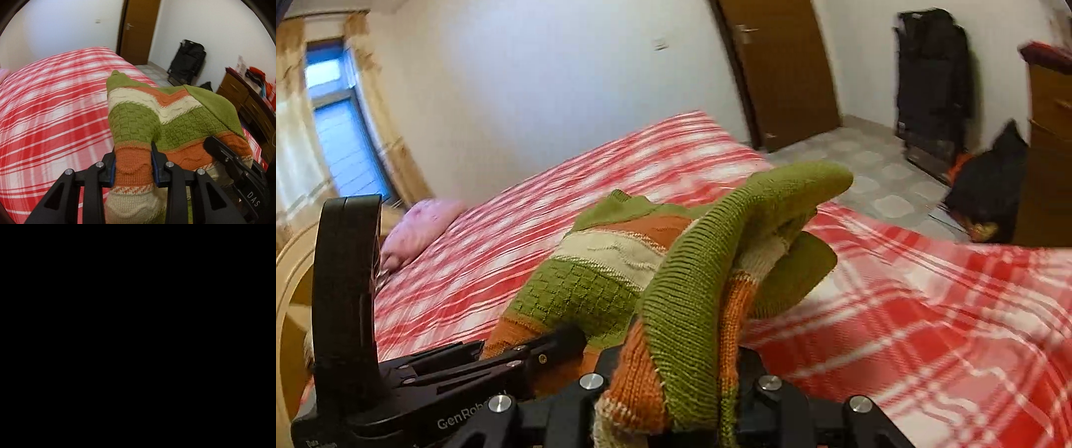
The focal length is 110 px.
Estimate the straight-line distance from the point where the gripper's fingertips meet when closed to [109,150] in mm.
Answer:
90

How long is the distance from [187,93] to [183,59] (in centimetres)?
172.7

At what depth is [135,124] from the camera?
4.31 inches

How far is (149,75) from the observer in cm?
197.5

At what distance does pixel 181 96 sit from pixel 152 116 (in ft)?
0.29

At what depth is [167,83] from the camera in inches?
72.75

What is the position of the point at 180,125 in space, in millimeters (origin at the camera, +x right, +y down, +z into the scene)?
(65, 12, 142)

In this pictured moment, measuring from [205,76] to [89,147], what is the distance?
1.82m

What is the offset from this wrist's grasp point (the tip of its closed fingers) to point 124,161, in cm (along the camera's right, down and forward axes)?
(-0.9, 0.3, -4.8)

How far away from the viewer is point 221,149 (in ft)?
0.29

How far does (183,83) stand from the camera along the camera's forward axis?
1.56 m

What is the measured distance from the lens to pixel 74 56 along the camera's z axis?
2.066 feet

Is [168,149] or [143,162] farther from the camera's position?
[168,149]

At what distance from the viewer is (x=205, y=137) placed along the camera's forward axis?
0.386ft

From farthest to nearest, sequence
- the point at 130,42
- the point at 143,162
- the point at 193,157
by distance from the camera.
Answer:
1. the point at 130,42
2. the point at 193,157
3. the point at 143,162

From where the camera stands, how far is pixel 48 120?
216 mm

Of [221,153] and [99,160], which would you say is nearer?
[221,153]

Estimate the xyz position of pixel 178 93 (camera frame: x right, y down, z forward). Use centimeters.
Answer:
(8.3, -4.6, 18.7)

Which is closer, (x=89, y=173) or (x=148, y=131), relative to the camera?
(x=89, y=173)

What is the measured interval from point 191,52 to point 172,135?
180.3cm

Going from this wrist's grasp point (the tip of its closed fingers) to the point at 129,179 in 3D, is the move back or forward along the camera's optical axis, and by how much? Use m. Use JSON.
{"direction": "back", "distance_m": 0.057}

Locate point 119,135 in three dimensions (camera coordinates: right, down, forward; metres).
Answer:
(-0.015, 0.018, 0.102)

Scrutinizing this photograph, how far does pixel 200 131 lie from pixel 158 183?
10.1 centimetres

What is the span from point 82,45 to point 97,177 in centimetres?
219.7

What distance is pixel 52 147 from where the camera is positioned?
6.75 inches

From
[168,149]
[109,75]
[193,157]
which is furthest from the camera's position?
[109,75]

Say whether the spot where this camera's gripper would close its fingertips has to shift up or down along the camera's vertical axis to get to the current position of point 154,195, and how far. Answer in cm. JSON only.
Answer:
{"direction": "down", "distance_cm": 3.9}
